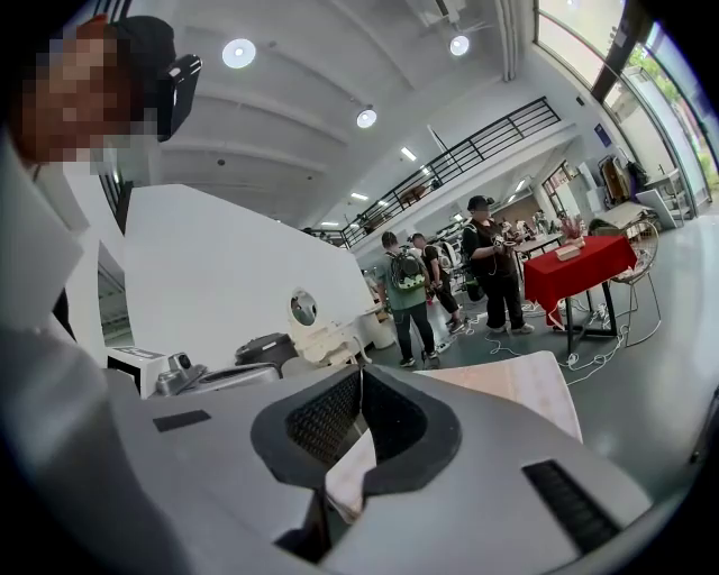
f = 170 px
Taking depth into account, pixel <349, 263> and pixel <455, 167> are 3.99 m apart.
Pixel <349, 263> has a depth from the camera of 3.71 m.
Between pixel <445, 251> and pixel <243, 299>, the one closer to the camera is pixel <243, 299>.
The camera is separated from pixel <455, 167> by 3.85 m.
